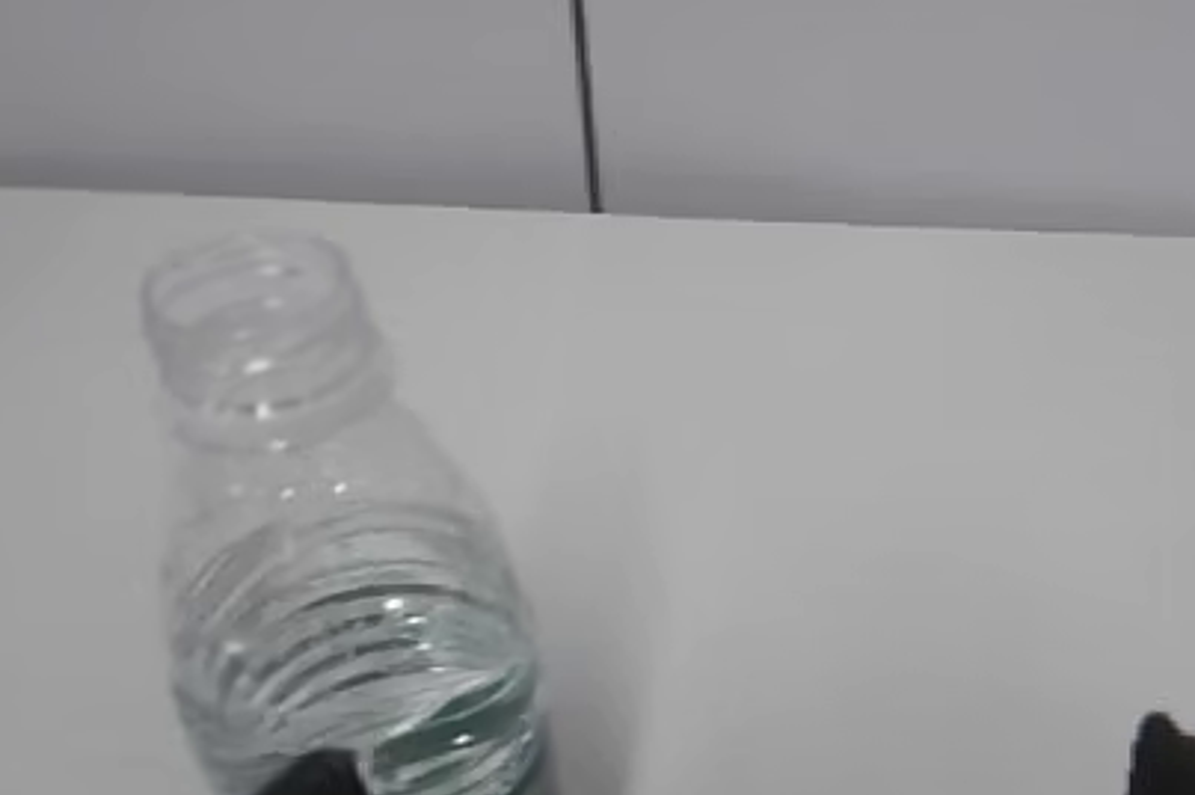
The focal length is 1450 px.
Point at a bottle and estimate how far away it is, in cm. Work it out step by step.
Pixel: (312, 544)
Opposite edges: (178, 713), (515, 581)
Size in the image = √((515 - 178)² + (713 - 581)²) = 362 px
Real size ≈ 5.7 cm
Distance from the camera = focal length × real size / size in the image = 1450 × 5.7 / 362 = 22.8 cm
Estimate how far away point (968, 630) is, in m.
0.391
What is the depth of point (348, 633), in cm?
22.5
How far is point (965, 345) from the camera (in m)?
0.488
